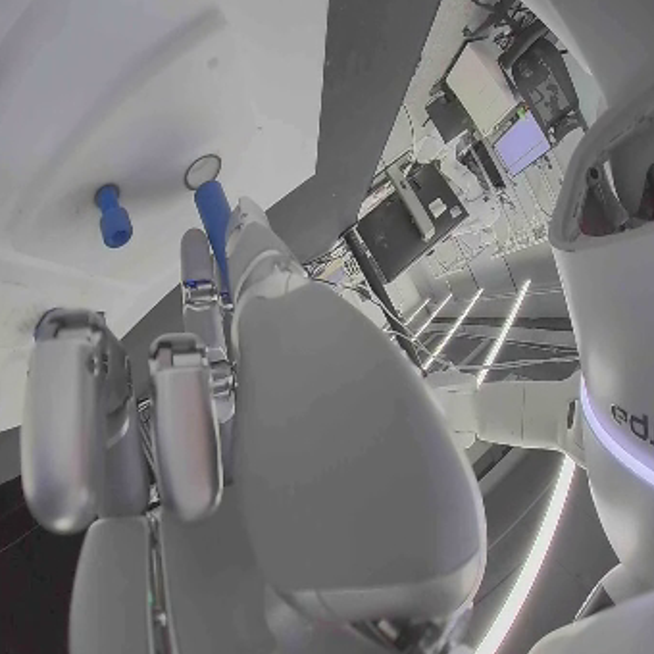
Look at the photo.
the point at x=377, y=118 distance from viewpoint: 9 inches
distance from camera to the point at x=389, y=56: 6 inches
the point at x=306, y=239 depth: 16 inches
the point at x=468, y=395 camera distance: 17 inches
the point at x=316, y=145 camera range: 8 inches
